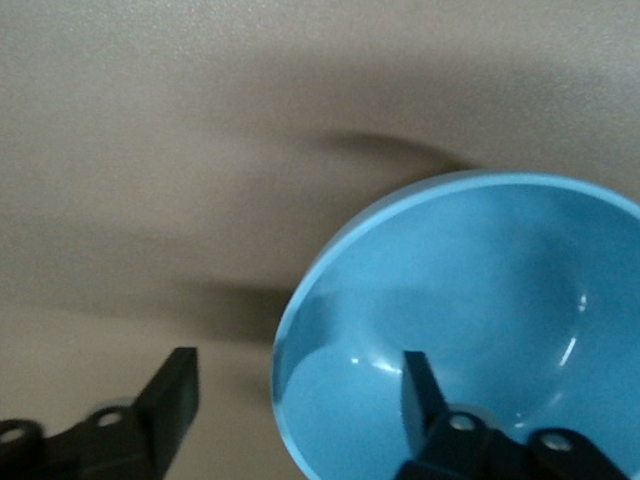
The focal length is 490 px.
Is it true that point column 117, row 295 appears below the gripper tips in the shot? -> No.
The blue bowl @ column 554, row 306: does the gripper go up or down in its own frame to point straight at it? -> Move the gripper up.
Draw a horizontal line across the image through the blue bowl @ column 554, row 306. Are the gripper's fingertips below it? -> Yes.
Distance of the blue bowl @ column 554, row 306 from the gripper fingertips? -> Close to 0.104 m.
